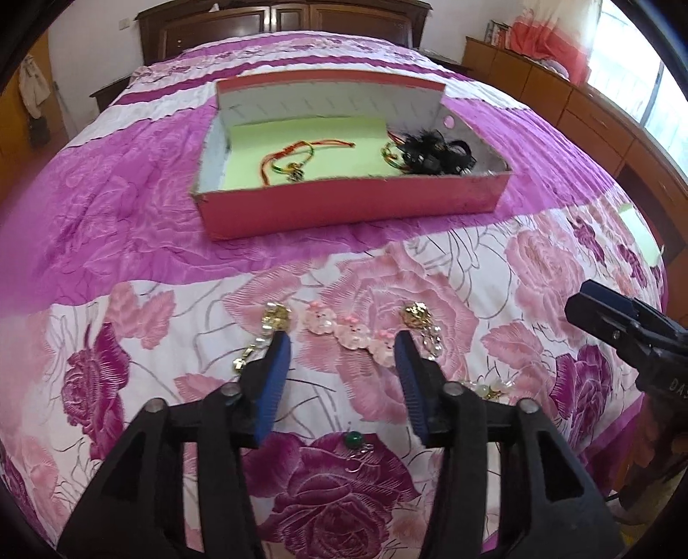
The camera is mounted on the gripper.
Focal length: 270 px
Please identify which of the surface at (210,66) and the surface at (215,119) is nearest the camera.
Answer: the surface at (215,119)
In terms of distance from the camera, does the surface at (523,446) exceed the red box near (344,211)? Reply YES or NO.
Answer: NO
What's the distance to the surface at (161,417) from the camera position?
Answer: 5.7 cm
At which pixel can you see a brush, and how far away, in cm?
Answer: I can't see the brush here.
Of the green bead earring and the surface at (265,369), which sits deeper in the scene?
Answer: the green bead earring
